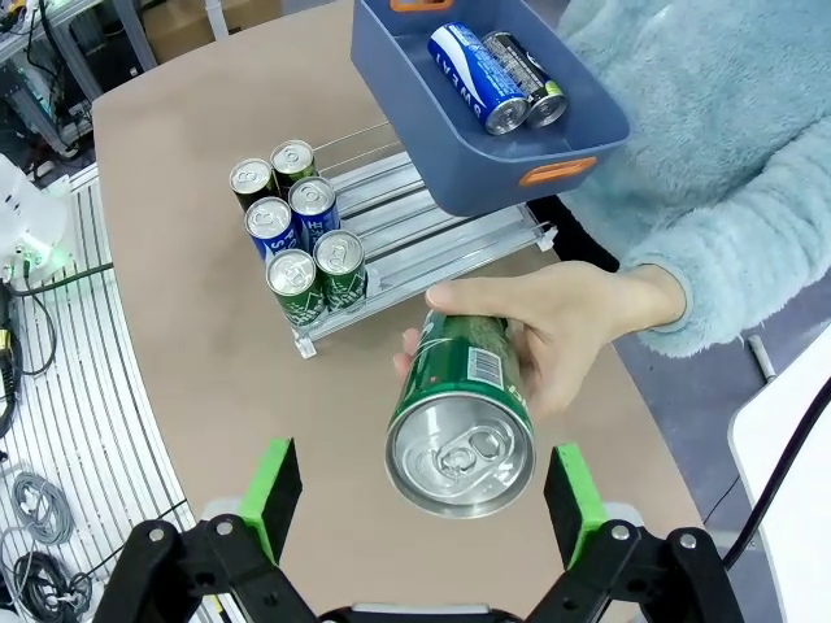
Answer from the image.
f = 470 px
The green can at (292, 279): how wide in m?
About 0.045 metres.
The green can at (292, 279) is how far from the camera in m?
About 0.462 metres.
